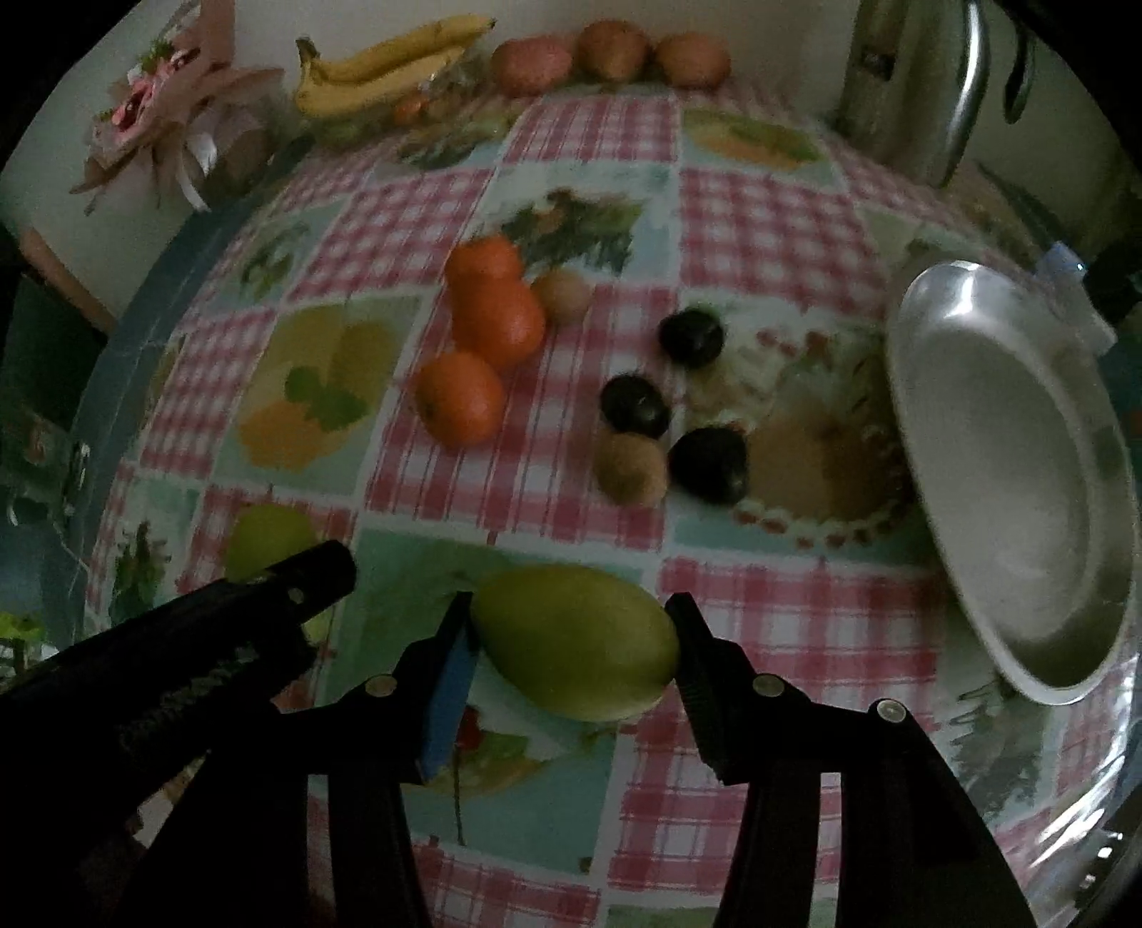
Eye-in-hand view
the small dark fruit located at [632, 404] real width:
25 millimeters
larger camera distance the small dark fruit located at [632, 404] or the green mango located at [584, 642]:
The small dark fruit
